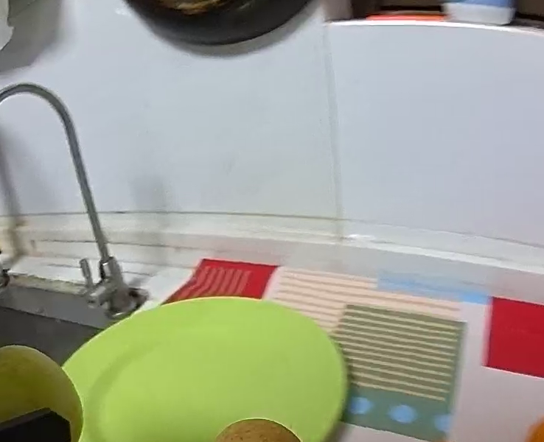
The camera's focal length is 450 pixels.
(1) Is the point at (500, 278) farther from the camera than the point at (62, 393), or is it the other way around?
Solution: point at (500, 278)
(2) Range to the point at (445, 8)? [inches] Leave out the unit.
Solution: 13.6
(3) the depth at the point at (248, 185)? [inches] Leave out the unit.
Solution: 18.1
